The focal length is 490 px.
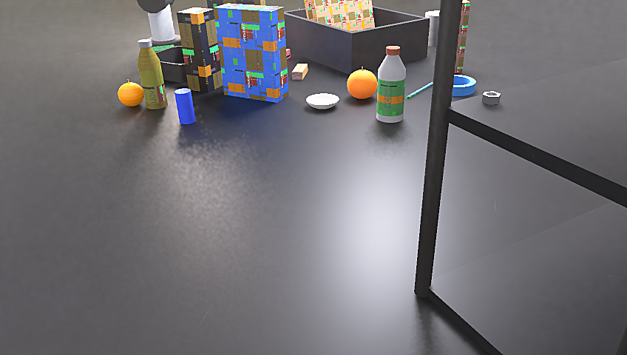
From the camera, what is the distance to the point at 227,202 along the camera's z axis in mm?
835

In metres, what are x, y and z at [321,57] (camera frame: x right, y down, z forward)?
(0.024, -0.372, 1.525)

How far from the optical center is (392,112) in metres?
1.099

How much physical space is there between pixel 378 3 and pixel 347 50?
3.744 ft

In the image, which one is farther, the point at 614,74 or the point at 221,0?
the point at 221,0

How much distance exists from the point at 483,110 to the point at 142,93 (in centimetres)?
97.4

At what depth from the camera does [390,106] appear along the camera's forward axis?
3.588 ft

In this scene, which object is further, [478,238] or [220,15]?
[220,15]

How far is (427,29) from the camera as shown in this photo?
151.8 centimetres

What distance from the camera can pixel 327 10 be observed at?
1.577 m

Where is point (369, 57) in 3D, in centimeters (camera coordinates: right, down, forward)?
(16.2, -34.9, 143.1)

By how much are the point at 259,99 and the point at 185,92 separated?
0.706ft

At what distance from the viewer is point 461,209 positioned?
2.603ft

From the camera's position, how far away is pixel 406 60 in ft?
4.979

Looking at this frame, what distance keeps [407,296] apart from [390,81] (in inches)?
22.45

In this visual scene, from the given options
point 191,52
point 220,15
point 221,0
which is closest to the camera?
point 220,15

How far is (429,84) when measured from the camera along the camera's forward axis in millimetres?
1313

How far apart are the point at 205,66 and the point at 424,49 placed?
0.689 m

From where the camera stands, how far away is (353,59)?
1.401 m

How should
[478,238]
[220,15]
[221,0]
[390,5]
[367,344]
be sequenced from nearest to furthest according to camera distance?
[367,344] → [478,238] → [220,15] → [221,0] → [390,5]

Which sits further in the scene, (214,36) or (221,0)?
(221,0)

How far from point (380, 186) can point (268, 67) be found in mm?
500

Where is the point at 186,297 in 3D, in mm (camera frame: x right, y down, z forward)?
(-163, 155, 634)
